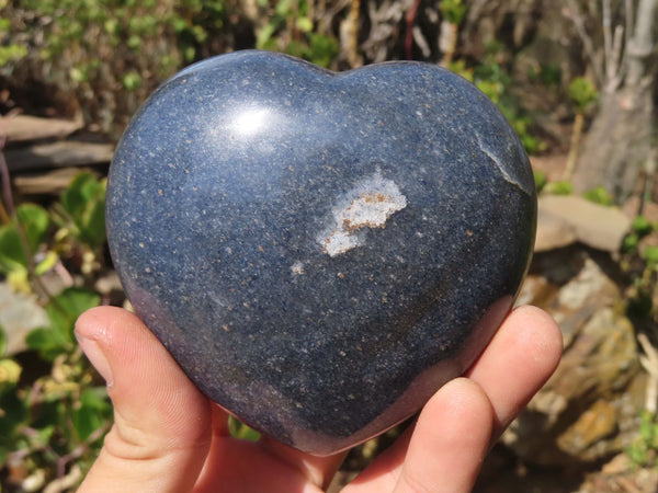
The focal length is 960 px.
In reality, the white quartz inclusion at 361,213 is 0.012 m wide.
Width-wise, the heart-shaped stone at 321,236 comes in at 0.102 m.
